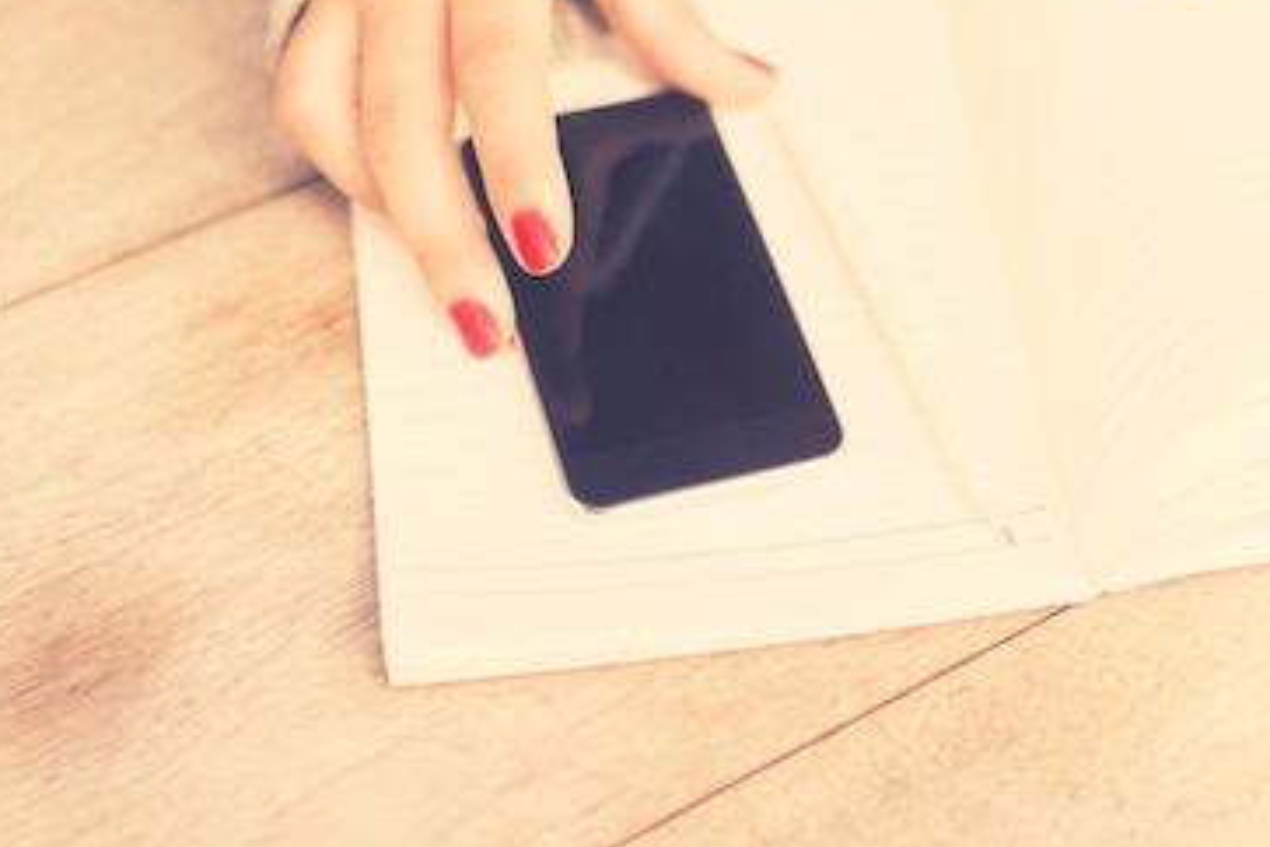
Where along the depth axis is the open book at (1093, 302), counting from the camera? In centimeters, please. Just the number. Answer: 68.5
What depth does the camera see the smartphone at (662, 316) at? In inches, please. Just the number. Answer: 27.2
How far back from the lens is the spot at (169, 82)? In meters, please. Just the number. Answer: 0.775
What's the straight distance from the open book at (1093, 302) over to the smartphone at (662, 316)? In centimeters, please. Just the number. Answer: 10.2
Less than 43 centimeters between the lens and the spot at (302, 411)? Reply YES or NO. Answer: NO.
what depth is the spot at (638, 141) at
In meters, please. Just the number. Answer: 0.732
